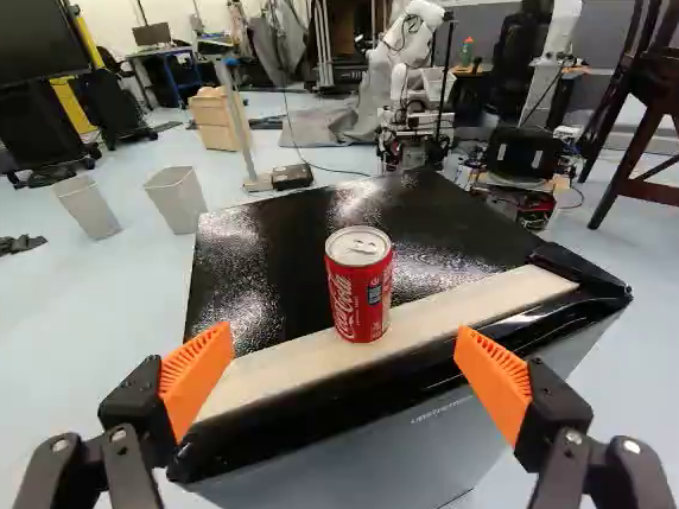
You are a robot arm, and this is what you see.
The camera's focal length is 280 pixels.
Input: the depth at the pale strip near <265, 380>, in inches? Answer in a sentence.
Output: The pale strip near <265, 380> appears at a camera distance of 10 inches.
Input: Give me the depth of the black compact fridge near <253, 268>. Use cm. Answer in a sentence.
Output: The black compact fridge near <253, 268> has a depth from the camera of 39 centimetres.
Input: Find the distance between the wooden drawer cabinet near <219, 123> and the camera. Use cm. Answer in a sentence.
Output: Along the camera's viewing axis, the wooden drawer cabinet near <219, 123> is 327 centimetres out.
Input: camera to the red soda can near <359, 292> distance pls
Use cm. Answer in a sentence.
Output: Seen from the camera, the red soda can near <359, 292> lies at a depth of 23 centimetres.
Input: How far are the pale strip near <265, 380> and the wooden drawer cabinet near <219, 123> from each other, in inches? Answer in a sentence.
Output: As the crow flies, the pale strip near <265, 380> to the wooden drawer cabinet near <219, 123> is 143 inches.
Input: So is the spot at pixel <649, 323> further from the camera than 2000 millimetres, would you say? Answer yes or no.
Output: no
